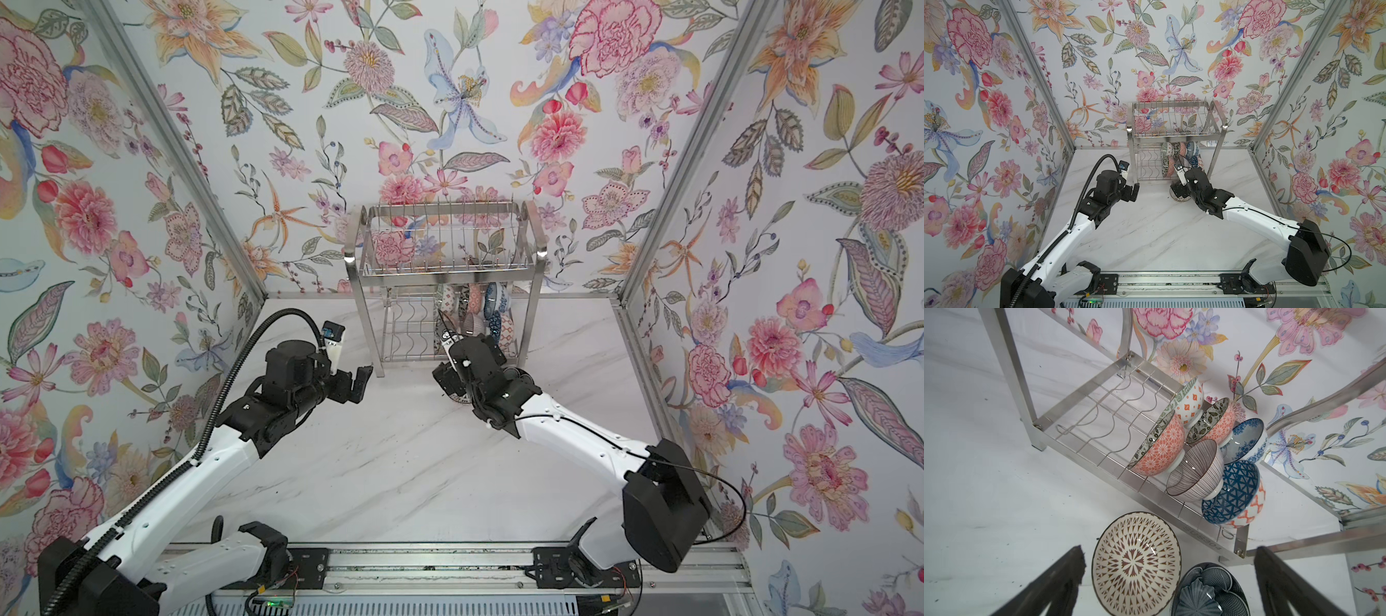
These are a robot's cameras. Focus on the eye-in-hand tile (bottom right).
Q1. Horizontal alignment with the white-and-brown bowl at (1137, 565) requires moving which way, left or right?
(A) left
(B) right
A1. (A) left

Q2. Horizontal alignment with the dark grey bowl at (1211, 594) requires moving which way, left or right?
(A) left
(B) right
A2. (B) right

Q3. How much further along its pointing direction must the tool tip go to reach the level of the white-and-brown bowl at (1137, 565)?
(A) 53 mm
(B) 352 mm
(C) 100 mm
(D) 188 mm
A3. (C) 100 mm

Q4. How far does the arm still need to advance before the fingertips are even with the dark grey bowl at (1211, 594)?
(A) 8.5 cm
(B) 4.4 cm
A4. (A) 8.5 cm

